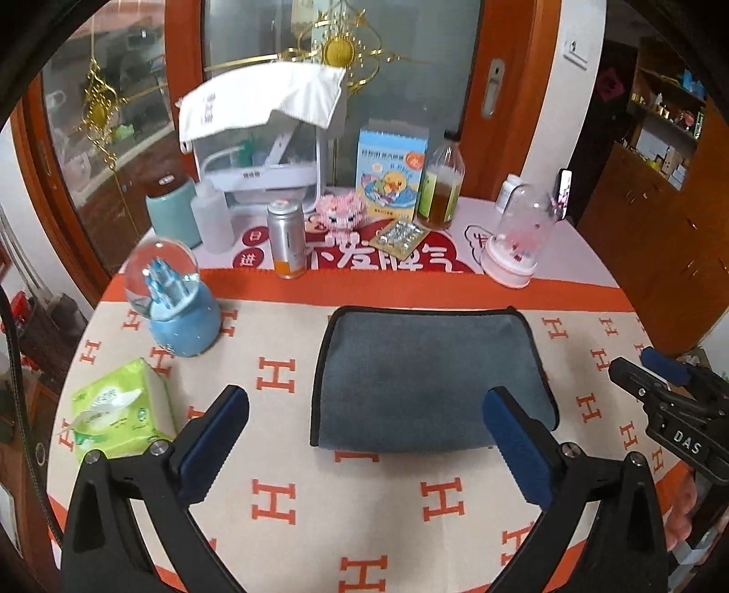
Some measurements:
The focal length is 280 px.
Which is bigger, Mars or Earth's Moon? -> Mars is bigger than Earth's Moon.
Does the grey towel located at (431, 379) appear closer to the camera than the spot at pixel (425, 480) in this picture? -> no
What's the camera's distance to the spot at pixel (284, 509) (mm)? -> 221
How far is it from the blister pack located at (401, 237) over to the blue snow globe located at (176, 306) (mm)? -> 386
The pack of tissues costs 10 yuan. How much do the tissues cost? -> 10 yuan
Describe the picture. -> Black gripper jaws reach over a table with a patterned cloth, a grey cloth laid out in the middle, and various household items around it.
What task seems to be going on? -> The grippers seem to be about to handle or fold the grey cloth on the table.
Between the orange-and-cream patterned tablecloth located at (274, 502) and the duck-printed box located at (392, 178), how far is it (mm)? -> 528
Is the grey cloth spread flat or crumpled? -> It is spread flat on the table.
